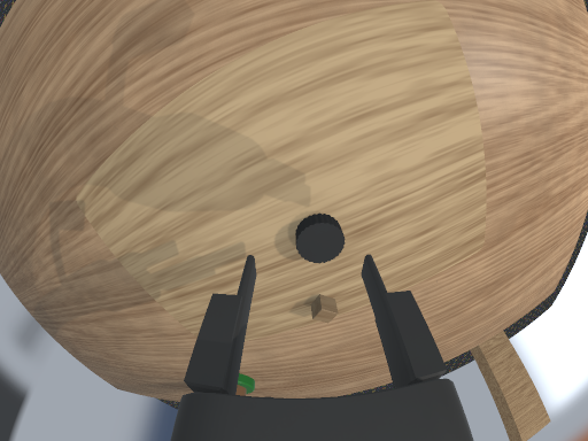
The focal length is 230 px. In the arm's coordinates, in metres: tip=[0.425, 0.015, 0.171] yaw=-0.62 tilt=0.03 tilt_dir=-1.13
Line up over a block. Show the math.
Block: pixel (324, 309)
Where the gripper would land: (302, 210)
Offset right in the image ~ 0.026 m
Offset up in the image ~ -0.110 m
Image right, in the arm's axes = (cos(yaw), sin(yaw)) = (cos(-0.62), sin(-0.62)) = (0.814, -0.581)
Image up, in the arm's axes = (-sin(yaw), cos(yaw)) = (0.581, 0.814)
Move = offset right * image right + offset up * image up = 0.026 * (0.814, -0.581) + (-0.110) * (0.581, 0.814) = (-0.043, -0.105) m
Goal = tip + move = (0.425, 0.015) + (-0.043, -0.105) = (0.382, -0.090) m
Length of the move = sqrt((-0.043)**2 + (-0.105)**2) = 0.113 m
Lined up before the move (within 0.02 m)? 0.113 >= 0.02, so no
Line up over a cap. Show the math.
Cap: pixel (319, 238)
Where the gripper would land: (302, 210)
Offset right in the image ~ 0.014 m
Offset up in the image ~ -0.018 m
Image right, in the arm's axes = (cos(yaw), sin(yaw)) = (cos(-0.62), sin(-0.62)) = (0.814, -0.581)
Image up, in the arm's axes = (-sin(yaw), cos(yaw)) = (0.581, 0.814)
Move = offset right * image right + offset up * image up = 0.014 * (0.814, -0.581) + (-0.018) * (0.581, 0.814) = (0.001, -0.023) m
Goal = tip + move = (0.425, 0.015) + (0.001, -0.023) = (0.426, -0.008) m
Length of the move = sqrt(0.001**2 + (-0.023)**2) = 0.023 m
Lined up before the move (within 0.02 m)? 0.023 >= 0.02, so no
